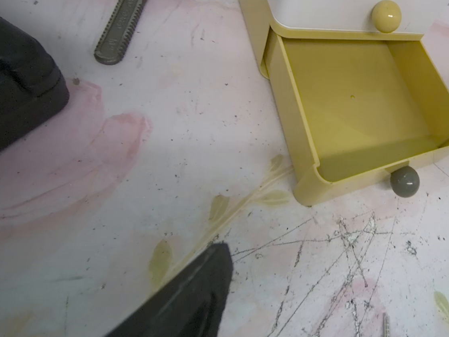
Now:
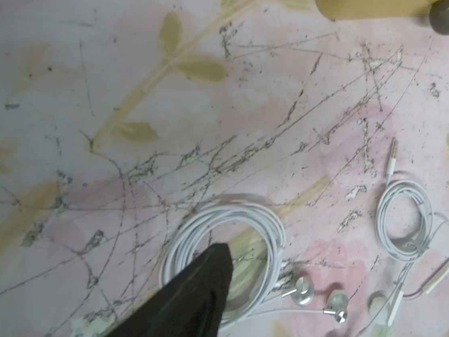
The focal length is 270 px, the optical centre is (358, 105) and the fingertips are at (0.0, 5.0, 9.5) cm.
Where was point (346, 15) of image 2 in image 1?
[320, 200]
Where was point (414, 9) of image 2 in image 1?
[378, 177]
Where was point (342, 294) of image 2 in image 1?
out of view
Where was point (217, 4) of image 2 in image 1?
[205, 220]
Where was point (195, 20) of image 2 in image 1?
[184, 242]
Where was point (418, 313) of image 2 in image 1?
out of view
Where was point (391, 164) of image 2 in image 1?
out of view
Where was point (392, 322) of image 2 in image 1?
out of view
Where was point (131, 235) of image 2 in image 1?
out of view
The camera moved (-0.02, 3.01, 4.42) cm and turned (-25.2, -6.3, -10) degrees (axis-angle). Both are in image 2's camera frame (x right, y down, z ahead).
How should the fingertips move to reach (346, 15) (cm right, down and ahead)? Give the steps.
Match in image 1: (320, 200)
Lens distortion: small, but non-square pixels can throw off triangulation
Depth by eye ≈ 21.0 cm
Right of the camera ≈ -0.9 cm
Down from the camera ≈ -6.5 cm
From the fingertips = (right, down, depth) - fingertips = (-0.9, -6.5, 21.0) - (0.0, 5.0, 9.5) = (-0.9, -11.5, 11.5) cm
Between the fingers? no
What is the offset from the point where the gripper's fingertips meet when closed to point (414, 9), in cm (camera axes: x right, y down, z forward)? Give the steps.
Match in image 1: (378, 177)
Lens distortion: small, but non-square pixels can throw off triangulation
Depth by eye ≈ 23.1 cm
Right of the camera ≈ 4.8 cm
Down from the camera ≈ -7.6 cm
From the fingertips = (right, down, depth) - fingertips = (4.8, -7.6, 23.1) - (0.0, 5.0, 9.5) = (4.8, -12.6, 13.6) cm
Between the fingers? no
